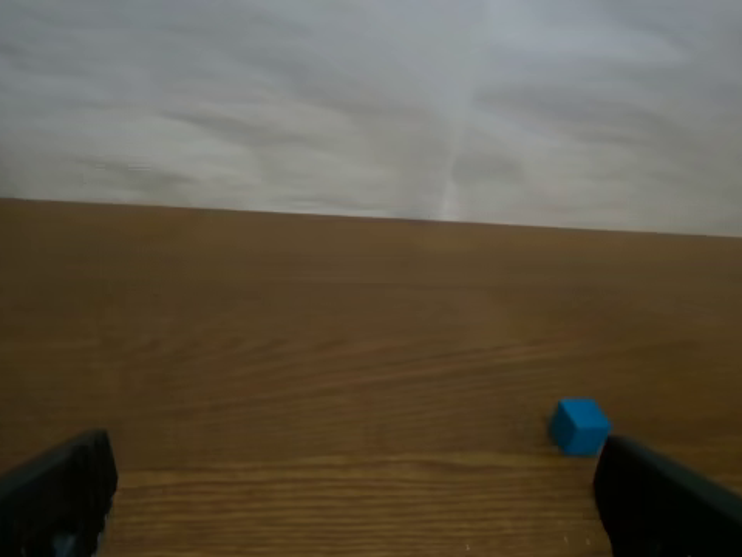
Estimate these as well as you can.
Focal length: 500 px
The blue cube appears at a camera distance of 33.2 centimeters.
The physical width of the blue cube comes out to 3.7 centimeters.
